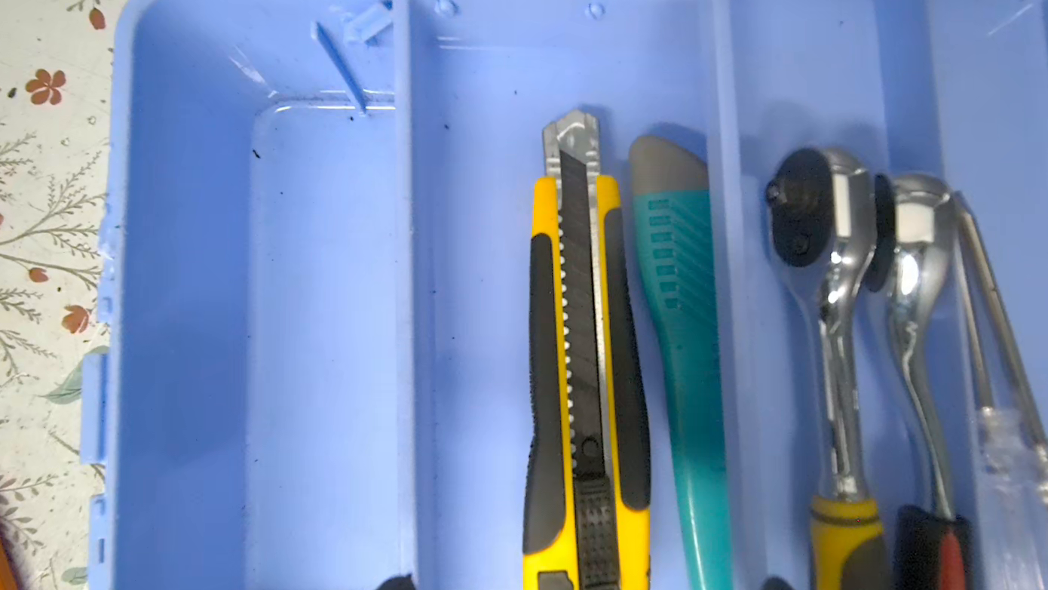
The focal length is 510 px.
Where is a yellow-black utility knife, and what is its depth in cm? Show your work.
Pixel: (586, 506)
Opposite edges: (531, 396), (643, 396)
Apparent span = 643 - 531 = 112 px
Real span: about 3.4 cm
Depth = focal length * real span / apparent span = 510 * 3.4 / 112 = 15.5 cm
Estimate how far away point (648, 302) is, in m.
0.166
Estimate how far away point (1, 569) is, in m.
0.207
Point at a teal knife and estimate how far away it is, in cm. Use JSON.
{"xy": [666, 170], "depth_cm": 16.6}
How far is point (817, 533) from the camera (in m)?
0.128
